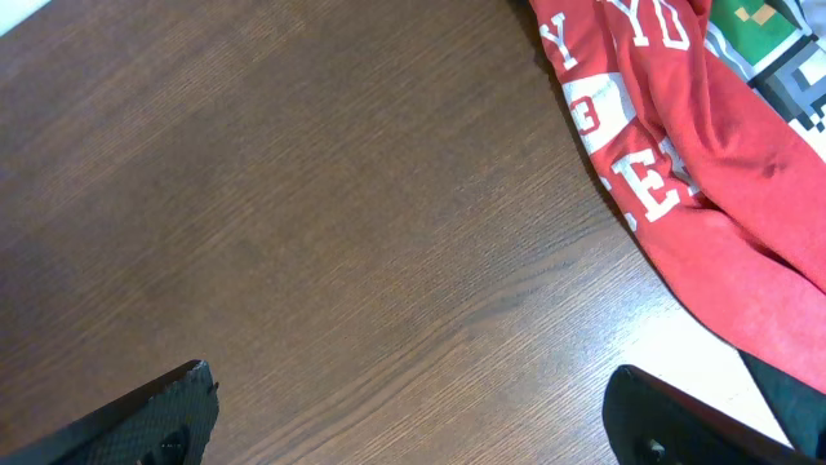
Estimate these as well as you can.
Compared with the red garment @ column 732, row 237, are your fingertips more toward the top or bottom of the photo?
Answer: The fingertips are nearer the bottom of the photo than the red garment @ column 732, row 237.
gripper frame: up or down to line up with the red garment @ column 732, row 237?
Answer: You'd move down.
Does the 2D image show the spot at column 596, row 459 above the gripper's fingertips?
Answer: No.
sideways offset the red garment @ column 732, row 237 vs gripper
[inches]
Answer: I'd say 9.0 inches right.
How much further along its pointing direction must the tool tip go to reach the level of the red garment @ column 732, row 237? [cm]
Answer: About 19.8 centimetres.
